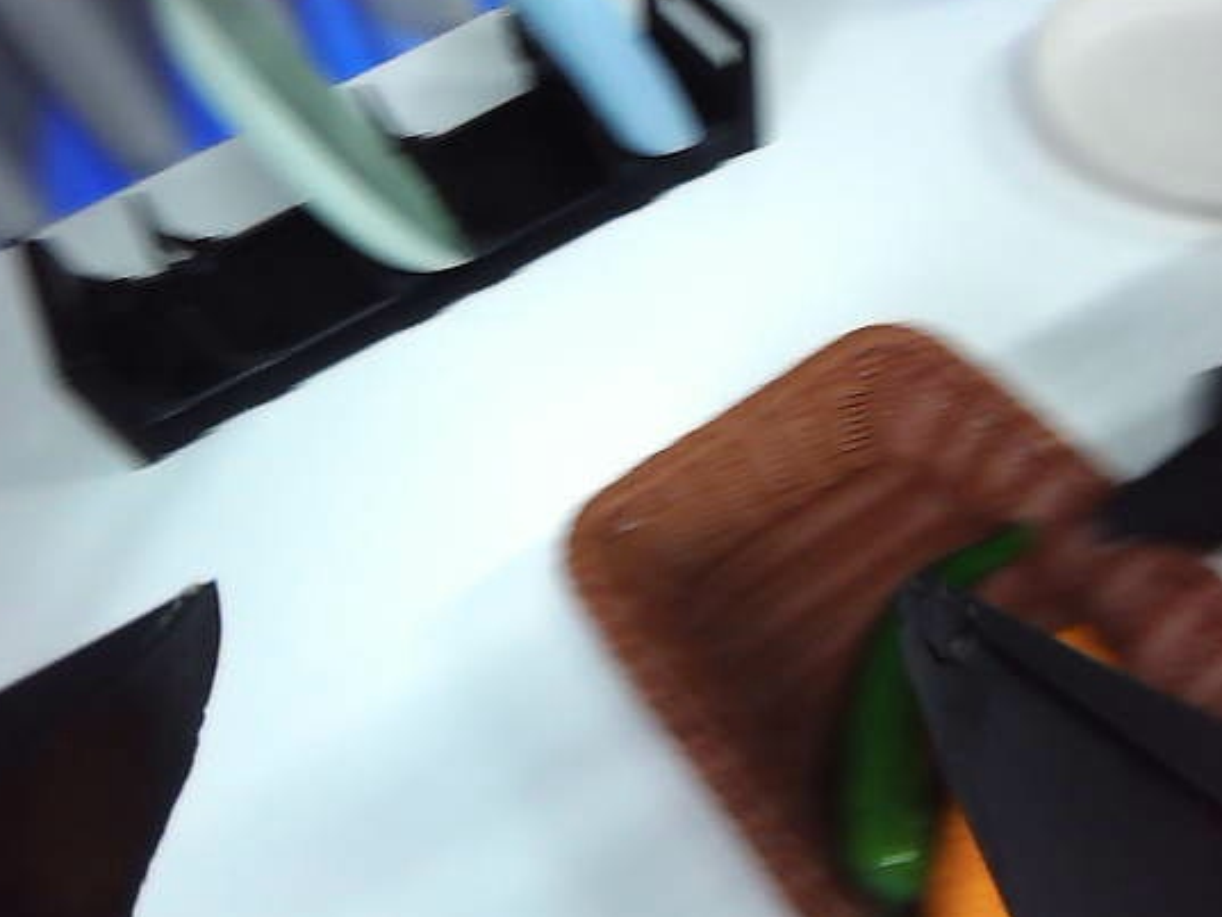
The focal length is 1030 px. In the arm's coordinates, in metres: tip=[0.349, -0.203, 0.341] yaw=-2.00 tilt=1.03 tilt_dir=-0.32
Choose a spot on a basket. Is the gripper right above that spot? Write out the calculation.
Basket: at (799, 519)
Going straight down, the gripper lands: below the image
Offset right in the image ≈ 0.056 m
Offset up in the image ≈ 0.190 m
Image right, in the arm's axes = (cos(yaw), sin(yaw)) = (cos(-2.00), sin(-2.00)) = (-0.416, -0.909)
Image up, in the arm's axes = (-sin(yaw), cos(yaw)) = (0.909, -0.416)
Move = offset right · image right + offset up · image up = 0.056 · (-0.416, -0.909) + 0.190 · (0.909, -0.416) = (0.149, -0.130) m
Target = tip + move = (0.349, -0.203) + (0.149, -0.130) = (0.498, -0.333) m
Length of the move = √(0.149² + (-0.130)²) = 0.198 m
Lined up (within 0.02 m)? 0.198 ≥ 0.02, so no
